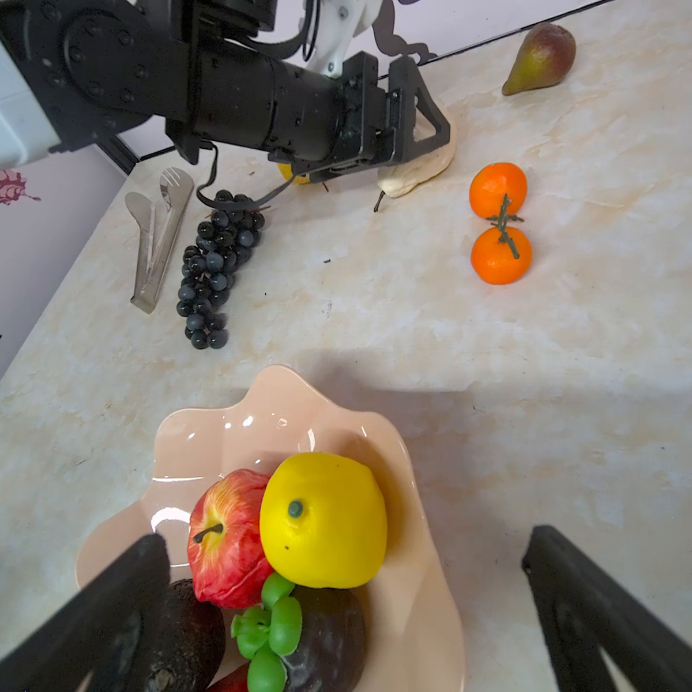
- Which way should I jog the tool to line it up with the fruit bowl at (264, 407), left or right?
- left
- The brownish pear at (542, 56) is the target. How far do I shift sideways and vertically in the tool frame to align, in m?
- right 0.185 meters, then up 0.135 meters
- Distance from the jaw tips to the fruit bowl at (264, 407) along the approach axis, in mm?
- 165 millimeters
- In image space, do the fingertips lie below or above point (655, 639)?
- above
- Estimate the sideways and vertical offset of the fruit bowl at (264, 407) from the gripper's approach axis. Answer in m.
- left 0.056 meters, then down 0.087 meters
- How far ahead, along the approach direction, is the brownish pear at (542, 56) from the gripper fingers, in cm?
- 35.6 centimeters
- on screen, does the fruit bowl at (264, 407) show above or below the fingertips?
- above
